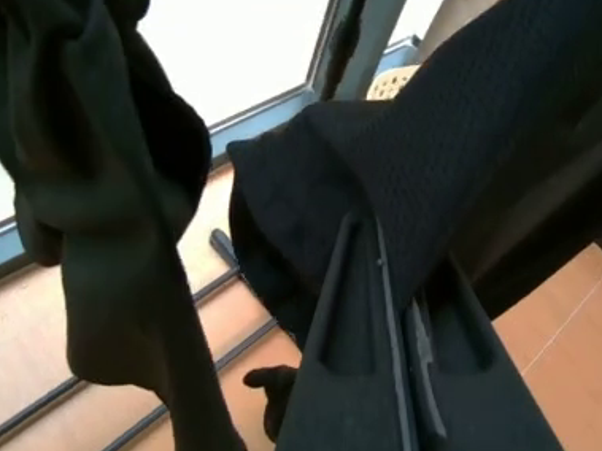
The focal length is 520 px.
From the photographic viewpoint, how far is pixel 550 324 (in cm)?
156.9

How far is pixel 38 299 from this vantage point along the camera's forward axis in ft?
4.18

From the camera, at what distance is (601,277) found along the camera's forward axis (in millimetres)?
1710

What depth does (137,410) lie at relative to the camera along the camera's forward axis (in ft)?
3.85

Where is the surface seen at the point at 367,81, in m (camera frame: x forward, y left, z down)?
(1.544, -0.203, -0.431)

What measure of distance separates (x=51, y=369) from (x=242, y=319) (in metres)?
0.44

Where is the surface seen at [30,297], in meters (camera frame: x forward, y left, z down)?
(1.274, 0.634, 0.171)

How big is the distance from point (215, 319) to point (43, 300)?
399mm

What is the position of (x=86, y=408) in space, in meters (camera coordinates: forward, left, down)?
(1.163, 0.466, 0.402)

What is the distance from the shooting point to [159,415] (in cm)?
116.5

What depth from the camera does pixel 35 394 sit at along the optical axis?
1.16m

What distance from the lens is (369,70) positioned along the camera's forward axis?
4.961 ft

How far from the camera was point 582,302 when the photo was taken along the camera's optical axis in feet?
5.36

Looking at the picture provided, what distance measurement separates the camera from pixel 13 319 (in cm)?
124.0
